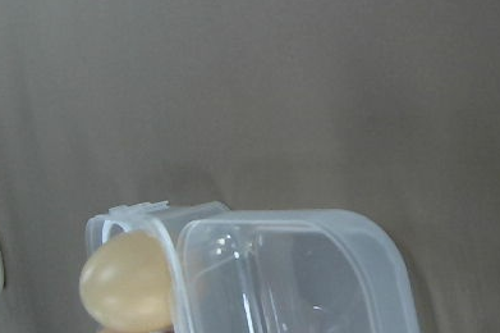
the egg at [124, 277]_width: 0.04 meters
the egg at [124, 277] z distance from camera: 0.24 meters
